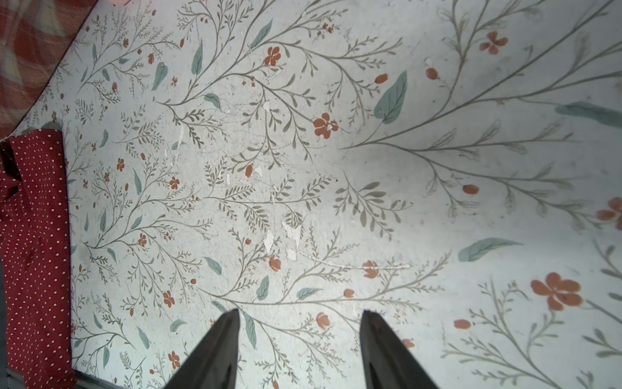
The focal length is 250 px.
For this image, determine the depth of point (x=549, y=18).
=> Point (x=549, y=18) sits about 5.3 inches away.
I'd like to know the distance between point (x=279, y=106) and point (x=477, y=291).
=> It's about 7.3 inches.
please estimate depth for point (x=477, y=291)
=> 6.1 inches, roughly.
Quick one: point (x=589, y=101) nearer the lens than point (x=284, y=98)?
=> yes
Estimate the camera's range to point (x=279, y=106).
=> Estimated at 8.1 inches.
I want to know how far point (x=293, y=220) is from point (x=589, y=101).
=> roughly 7.3 inches
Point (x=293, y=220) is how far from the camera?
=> Somewhere near 8.1 inches.
